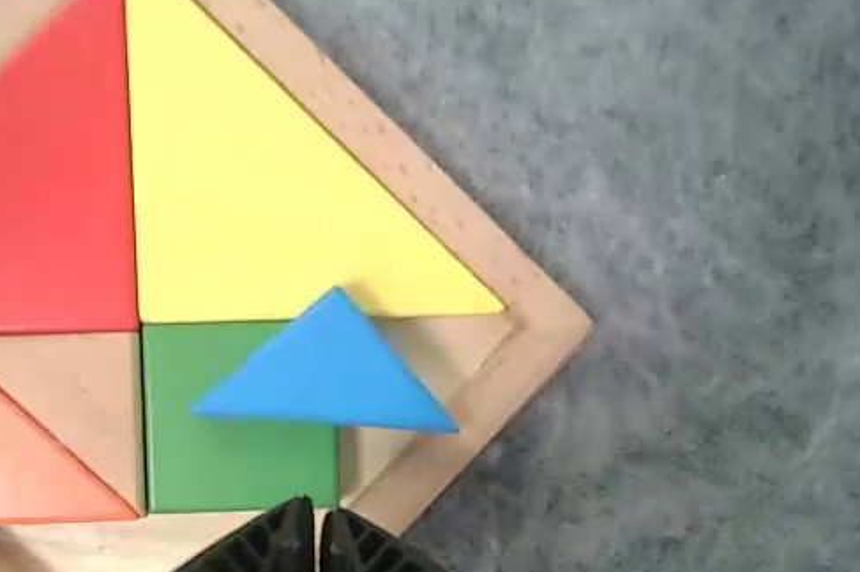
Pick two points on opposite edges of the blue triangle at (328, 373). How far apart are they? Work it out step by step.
Physical size: about 2.4 cm
Edges: (325, 422), (334, 288)
Apparent size = sqrt((334 - 325)^2 + (422 - 288)^2) = 134 px
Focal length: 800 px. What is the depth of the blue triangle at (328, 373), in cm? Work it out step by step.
Depth = focal length * physical size / apparent size = 800 * 2.4 / 134 = 14.3 cm
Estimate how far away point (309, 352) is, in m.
0.142
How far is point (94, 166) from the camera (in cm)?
14.8
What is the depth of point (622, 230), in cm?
16.3
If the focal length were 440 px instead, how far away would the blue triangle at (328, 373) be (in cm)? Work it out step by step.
Depth = focal length * physical size / apparent size = 440 * 2.4 / 134 = 7.9 cm
